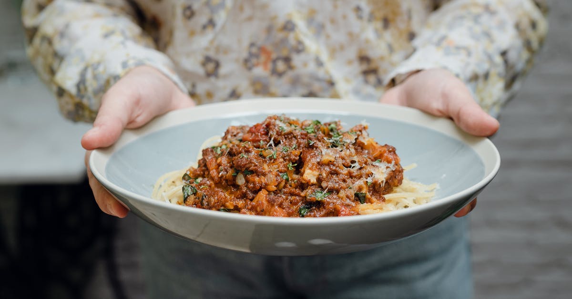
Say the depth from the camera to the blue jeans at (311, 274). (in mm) 625 mm.
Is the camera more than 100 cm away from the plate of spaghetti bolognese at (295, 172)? No.
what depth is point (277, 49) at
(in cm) 65.1 cm.
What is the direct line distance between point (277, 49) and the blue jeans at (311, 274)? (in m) 0.203 m.
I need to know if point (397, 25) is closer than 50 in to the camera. Yes.
